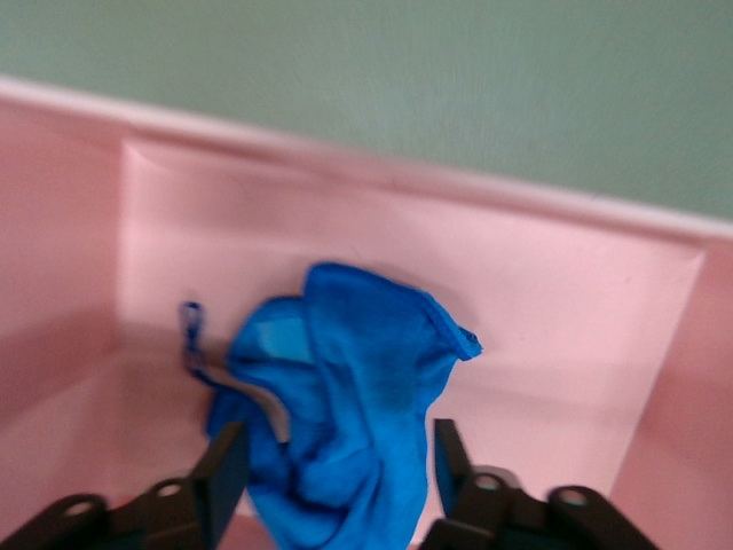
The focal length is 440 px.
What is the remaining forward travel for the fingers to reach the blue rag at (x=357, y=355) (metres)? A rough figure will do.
Close to 0.04 m.

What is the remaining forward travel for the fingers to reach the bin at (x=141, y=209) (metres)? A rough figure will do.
Close to 0.07 m.

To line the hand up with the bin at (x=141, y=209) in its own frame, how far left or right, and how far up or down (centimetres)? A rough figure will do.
It's 11 cm to the left and 9 cm up in the gripper's frame.

